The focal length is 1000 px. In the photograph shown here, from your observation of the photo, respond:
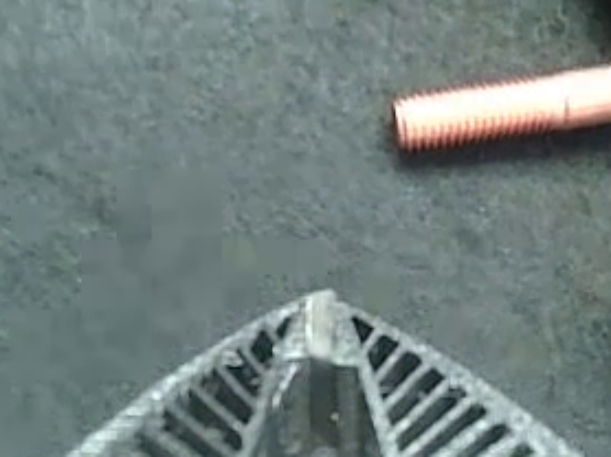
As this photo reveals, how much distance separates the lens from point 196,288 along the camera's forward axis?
167 millimetres

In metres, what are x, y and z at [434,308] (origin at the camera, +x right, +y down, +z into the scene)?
(0.022, 0.014, 0.168)

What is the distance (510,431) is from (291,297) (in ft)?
0.23

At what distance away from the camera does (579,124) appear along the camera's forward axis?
17.3 centimetres

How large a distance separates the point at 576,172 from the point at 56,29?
3.73 inches

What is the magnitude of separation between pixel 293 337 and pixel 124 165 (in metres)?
0.06

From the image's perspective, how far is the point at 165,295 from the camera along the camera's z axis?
166mm

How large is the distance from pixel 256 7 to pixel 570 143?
0.06 meters

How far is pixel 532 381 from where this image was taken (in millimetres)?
166

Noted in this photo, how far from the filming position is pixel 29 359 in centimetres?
16.3

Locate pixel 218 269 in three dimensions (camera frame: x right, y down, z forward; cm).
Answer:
(-1.4, 0.7, 16.8)

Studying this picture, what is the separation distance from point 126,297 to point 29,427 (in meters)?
0.02

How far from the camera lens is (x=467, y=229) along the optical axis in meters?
0.17

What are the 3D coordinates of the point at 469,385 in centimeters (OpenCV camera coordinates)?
(1.8, 1.7, 10.8)

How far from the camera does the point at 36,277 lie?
0.544ft

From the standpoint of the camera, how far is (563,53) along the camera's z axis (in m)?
0.18

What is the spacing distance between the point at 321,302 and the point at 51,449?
0.06 meters

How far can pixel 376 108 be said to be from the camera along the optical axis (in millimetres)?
177
